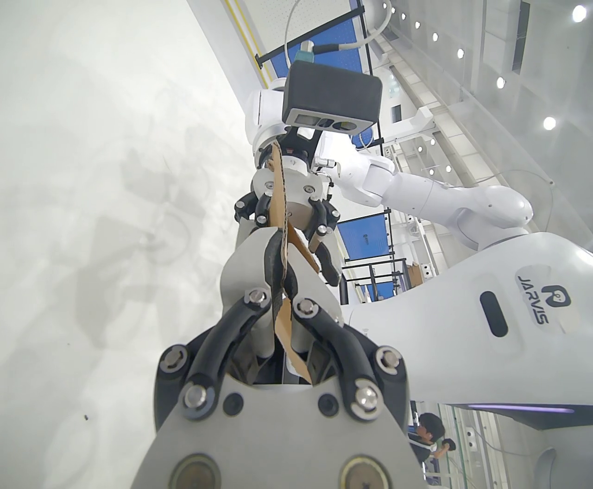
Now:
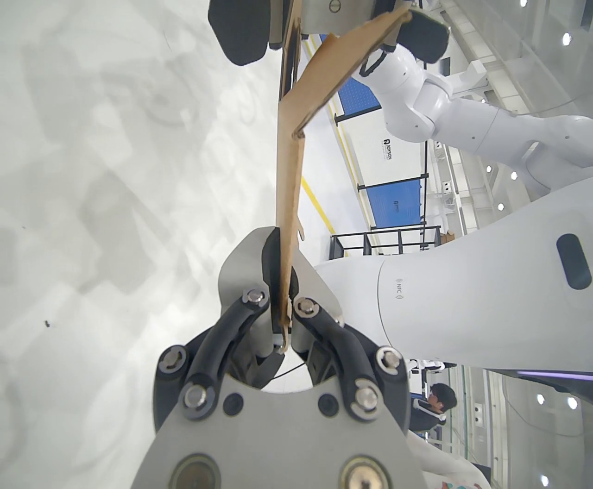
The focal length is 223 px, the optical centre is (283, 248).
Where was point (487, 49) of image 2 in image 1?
[431, 96]
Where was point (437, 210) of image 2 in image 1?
[403, 238]
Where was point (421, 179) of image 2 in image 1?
[385, 214]
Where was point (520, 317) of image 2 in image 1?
[461, 360]
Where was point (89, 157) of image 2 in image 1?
[110, 276]
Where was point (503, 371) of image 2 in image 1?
[458, 405]
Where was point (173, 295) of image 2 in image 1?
hidden
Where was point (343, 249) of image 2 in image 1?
hidden
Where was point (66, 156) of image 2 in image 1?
[94, 279]
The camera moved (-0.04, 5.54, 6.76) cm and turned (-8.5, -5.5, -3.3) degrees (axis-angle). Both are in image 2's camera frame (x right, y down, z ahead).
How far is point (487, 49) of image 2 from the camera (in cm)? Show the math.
In image 1: (431, 96)
Lens distortion: too large to triangulate
Estimated depth ≈ 397.4 cm
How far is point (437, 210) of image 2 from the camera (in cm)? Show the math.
In image 1: (403, 238)
Lens distortion: small
Without the rotation = (403, 238) rotated by (8.5, 5.5, 3.3) degrees = (436, 211)
Disparity in x = 436 - 437 = -1 px, too small to triangulate
Estimated depth ≈ 468.1 cm
